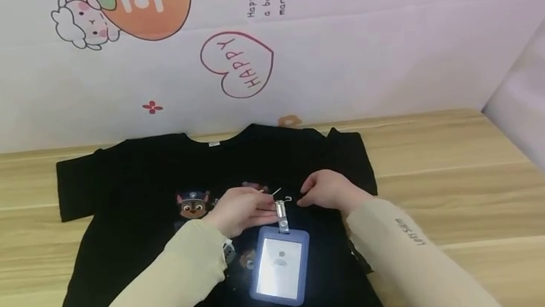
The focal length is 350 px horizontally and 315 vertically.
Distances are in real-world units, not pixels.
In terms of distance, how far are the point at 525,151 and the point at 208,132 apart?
0.54 metres

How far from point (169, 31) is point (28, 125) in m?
0.34

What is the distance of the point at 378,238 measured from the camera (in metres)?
0.38

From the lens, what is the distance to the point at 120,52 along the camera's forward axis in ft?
1.67

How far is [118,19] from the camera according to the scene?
463mm

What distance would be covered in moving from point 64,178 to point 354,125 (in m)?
0.54

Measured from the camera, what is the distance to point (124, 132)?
63.2 cm

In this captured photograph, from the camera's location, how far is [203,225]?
0.41m

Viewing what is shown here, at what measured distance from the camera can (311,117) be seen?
68.3 cm

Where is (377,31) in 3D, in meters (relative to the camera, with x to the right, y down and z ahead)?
(0.152, -0.201, 0.563)

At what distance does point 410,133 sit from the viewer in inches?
27.08

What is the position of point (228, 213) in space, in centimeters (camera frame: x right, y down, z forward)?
(-5.5, 8.3, 43.1)

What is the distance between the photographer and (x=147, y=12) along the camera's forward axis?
461mm

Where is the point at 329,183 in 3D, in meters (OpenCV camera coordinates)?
(0.072, 0.044, 0.473)

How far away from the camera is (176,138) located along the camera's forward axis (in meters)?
0.66
